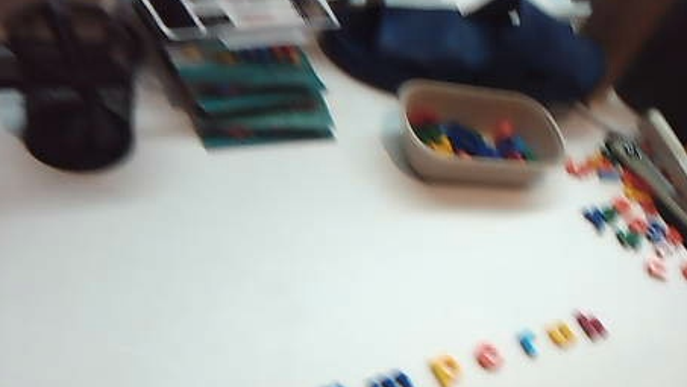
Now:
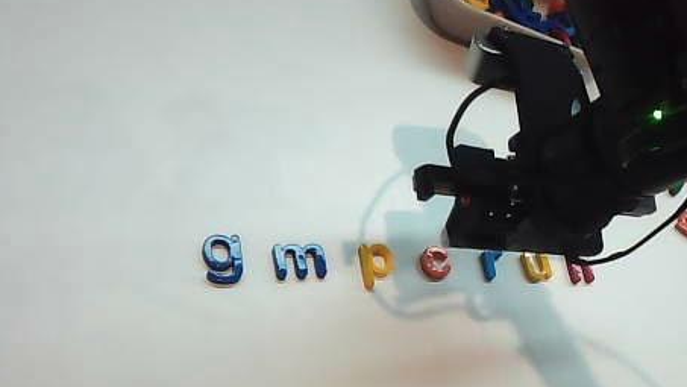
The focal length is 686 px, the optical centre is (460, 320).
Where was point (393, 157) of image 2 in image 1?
[423, 285]
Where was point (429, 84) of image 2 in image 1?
[427, 223]
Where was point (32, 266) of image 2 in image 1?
out of view
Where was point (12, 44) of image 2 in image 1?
[120, 285]
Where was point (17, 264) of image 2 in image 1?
out of view
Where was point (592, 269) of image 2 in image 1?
[601, 324]
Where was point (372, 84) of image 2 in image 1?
[389, 231]
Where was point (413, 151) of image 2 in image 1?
[438, 274]
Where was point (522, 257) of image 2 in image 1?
[549, 332]
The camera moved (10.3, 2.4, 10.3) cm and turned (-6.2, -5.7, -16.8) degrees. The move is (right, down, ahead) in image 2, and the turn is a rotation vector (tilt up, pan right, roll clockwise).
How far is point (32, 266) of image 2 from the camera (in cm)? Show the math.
Same point in image 1: out of view, so can't triangulate
Depth by eye ~ 39.3 cm
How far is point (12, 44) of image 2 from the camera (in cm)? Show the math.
Same point in image 1: (120, 285)
Lens distortion: small
Without the rotation = (120, 285) rotated by (6.2, 5.7, 16.8) degrees = (229, 129)
Parallax in x = 229 - 12 = 217 px
Pixels from centre = 229 - 460 = -231 px
Depth = (focal length * move right - pixels from centre * move ahead) / parallax = (686 * 10.3 - (-231) * 10.3) / 217 = (7065.8 - (-2379.3)) / 217 = 9445.1 / 217 = 43.5 cm
